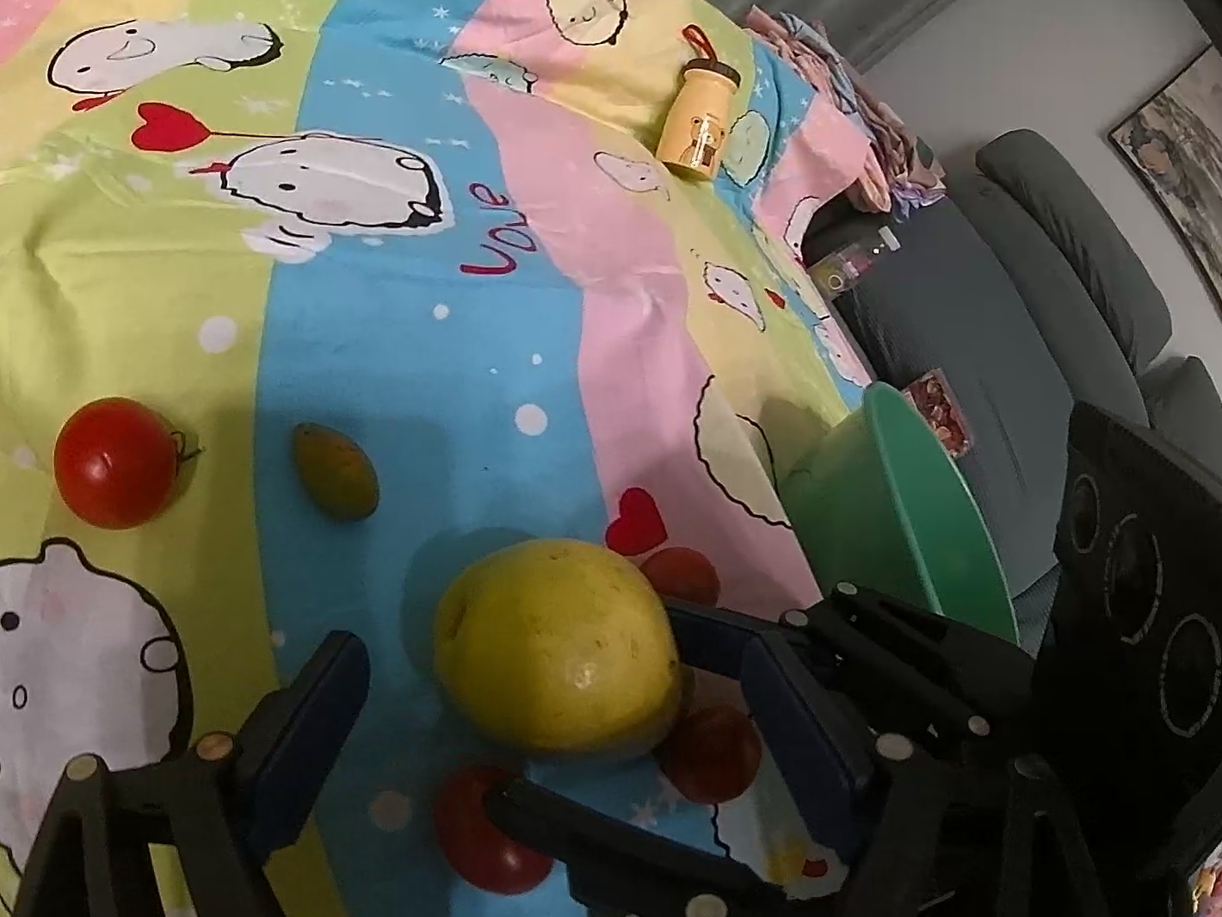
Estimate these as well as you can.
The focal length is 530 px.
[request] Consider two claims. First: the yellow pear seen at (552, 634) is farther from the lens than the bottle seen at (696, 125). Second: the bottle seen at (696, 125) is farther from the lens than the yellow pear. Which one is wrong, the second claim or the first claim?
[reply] the first claim
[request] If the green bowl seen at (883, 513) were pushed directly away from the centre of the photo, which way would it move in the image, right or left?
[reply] right
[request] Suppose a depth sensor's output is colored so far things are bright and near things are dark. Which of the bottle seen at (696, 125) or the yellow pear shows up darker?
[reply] the yellow pear
